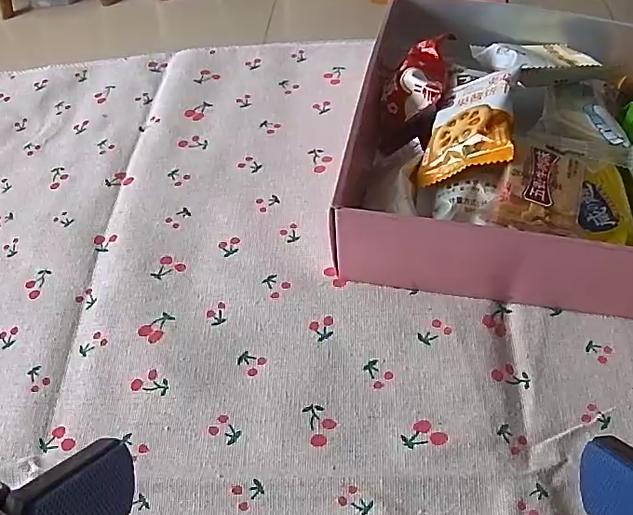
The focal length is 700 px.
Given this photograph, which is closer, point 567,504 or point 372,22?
point 567,504

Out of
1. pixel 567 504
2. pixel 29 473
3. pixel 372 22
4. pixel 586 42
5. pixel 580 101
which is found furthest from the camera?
pixel 372 22

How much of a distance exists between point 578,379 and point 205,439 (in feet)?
0.509

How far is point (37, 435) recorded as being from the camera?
0.270m

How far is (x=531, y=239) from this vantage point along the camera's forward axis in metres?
0.266

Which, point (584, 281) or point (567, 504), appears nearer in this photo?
point (567, 504)

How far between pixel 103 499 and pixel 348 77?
0.337 meters

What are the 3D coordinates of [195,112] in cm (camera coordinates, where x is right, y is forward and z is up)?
(-7.3, 40.4, 8.6)

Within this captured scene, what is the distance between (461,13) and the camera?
39.5 centimetres

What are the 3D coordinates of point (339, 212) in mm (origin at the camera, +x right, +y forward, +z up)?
(9, 278, 18)

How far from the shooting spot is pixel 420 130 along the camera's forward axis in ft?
1.167

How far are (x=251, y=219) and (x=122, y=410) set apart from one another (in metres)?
0.116

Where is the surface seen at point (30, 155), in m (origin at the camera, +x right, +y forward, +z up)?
(-0.175, 0.397, 0.063)

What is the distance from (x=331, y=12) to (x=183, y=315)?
35.92 inches

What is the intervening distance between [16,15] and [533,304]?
1248mm

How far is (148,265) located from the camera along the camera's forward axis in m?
0.327

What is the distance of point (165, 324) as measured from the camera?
304 millimetres

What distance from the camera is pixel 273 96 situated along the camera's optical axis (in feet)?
1.341

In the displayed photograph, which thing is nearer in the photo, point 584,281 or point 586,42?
point 584,281

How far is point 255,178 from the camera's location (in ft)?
1.188

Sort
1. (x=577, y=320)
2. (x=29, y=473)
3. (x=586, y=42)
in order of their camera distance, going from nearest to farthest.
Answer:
(x=29, y=473) < (x=577, y=320) < (x=586, y=42)

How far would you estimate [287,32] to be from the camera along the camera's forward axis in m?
1.072

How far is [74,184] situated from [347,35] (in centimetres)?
76.5
